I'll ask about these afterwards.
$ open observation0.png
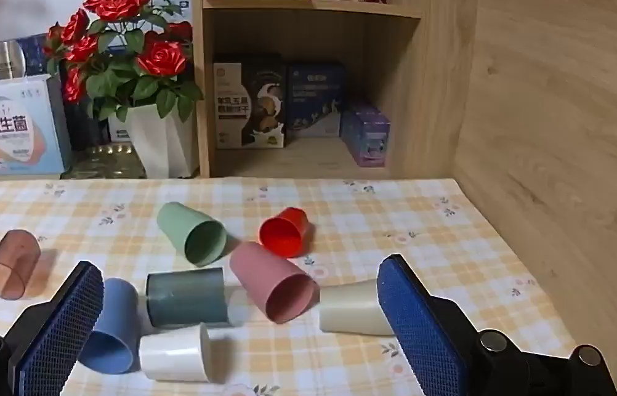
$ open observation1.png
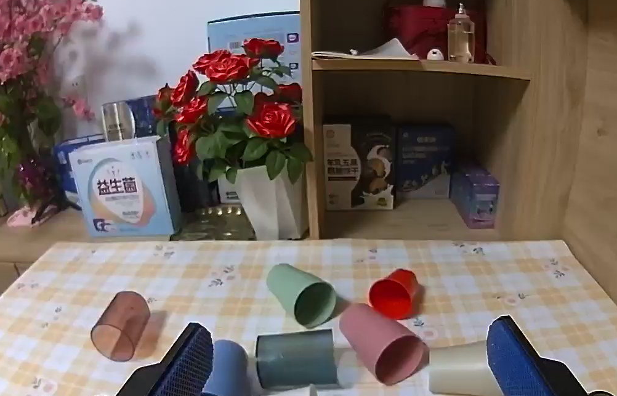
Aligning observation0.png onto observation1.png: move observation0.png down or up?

down

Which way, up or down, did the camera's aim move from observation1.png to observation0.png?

down

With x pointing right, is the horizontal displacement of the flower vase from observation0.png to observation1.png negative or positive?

positive

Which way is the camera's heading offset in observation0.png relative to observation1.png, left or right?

right

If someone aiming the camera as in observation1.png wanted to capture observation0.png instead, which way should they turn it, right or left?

right

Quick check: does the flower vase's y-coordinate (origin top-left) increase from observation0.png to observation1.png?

yes

